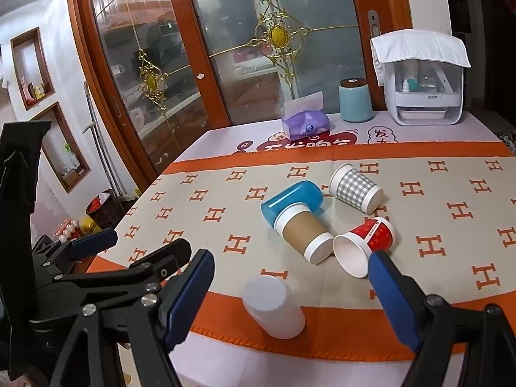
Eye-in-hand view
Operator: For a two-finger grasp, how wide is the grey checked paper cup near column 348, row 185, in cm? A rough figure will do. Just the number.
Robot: 6
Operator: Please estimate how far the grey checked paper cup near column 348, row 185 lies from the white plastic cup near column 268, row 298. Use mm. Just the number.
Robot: 252
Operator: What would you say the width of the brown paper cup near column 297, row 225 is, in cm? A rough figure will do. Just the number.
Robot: 6
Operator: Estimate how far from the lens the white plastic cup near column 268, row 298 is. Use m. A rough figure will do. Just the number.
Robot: 0.23
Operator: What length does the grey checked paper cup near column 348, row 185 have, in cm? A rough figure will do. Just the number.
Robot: 10
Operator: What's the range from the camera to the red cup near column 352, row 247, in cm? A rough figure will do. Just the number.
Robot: 32
